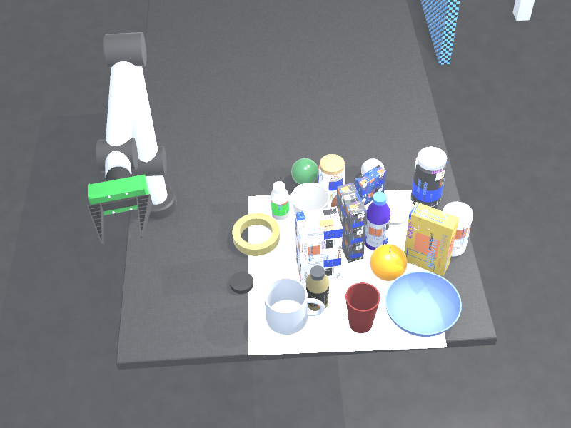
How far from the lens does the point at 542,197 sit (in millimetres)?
3023

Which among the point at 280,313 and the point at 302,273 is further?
the point at 302,273

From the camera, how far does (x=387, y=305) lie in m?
1.693

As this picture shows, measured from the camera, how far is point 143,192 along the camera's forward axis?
1.530 meters

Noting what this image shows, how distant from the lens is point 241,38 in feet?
7.725

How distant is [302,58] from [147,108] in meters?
0.714

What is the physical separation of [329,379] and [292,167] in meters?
0.893

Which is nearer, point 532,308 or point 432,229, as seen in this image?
point 432,229

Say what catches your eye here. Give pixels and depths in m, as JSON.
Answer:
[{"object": "box", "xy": [318, 242], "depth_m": 1.671}, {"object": "bottle", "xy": [377, 222], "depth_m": 1.749}]

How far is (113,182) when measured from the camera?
5.057 ft

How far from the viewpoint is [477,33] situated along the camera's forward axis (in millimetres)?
3684

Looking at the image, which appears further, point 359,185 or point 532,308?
point 532,308

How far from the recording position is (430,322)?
1695mm

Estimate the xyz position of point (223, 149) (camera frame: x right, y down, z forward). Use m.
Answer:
(-0.159, -0.167, 2.057)

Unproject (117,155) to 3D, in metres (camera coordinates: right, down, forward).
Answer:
(-0.339, -0.117, 1.609)

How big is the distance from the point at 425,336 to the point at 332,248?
265mm

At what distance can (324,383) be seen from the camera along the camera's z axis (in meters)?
2.542

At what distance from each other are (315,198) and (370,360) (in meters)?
0.924
